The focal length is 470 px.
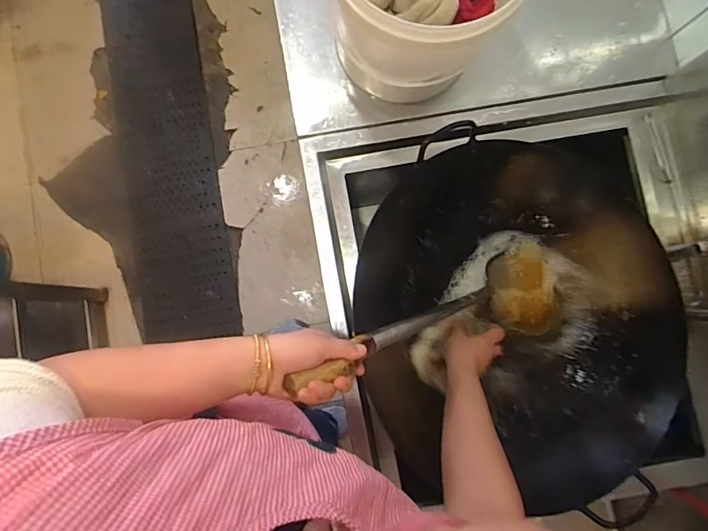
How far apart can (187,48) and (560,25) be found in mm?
1178

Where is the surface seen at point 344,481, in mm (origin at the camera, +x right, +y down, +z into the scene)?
(-7, 143, 309)

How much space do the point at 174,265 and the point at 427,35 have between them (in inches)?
43.34

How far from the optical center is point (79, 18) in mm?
1409

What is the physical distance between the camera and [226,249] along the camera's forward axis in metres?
1.401

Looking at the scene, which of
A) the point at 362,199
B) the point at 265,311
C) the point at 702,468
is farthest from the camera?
the point at 265,311

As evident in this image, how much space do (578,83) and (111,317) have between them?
50.34 inches

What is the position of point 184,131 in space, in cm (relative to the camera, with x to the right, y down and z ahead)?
(-53.5, -42.1, 144.0)

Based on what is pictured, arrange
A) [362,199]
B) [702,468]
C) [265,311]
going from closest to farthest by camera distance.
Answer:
1. [702,468]
2. [362,199]
3. [265,311]

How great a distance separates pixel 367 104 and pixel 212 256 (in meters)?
0.855

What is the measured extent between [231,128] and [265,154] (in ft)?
0.446

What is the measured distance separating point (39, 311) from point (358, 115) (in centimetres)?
96.5

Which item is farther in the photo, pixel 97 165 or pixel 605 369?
pixel 97 165

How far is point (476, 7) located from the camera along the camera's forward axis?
24.03 inches

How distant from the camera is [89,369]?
38.0cm

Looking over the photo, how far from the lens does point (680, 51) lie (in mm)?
688

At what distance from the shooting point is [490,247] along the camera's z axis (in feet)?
2.592

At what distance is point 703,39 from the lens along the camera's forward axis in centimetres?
64.7

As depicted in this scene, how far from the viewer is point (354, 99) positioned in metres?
0.709

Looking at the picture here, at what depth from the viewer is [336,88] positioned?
2.331 feet

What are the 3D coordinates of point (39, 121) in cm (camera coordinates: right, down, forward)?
(-96.8, -44.2, 137.8)

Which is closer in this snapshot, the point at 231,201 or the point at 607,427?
the point at 607,427
